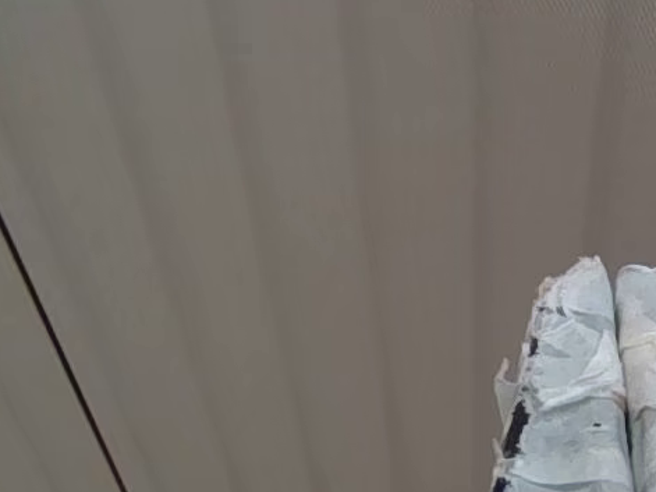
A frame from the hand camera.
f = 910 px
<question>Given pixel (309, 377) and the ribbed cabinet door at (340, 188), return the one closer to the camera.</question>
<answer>Closer: the ribbed cabinet door at (340, 188)</answer>
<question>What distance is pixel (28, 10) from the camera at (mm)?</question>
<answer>The camera is 353 mm from pixel (28, 10).</answer>
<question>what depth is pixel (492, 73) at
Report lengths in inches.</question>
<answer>Roughly 12.8 in from the viewpoint.</answer>
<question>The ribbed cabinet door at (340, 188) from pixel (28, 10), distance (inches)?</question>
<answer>Straight line: 4.7 in.</answer>
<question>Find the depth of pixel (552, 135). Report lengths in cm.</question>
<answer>33.3 cm.</answer>
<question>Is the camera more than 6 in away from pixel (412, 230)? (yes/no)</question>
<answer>yes</answer>
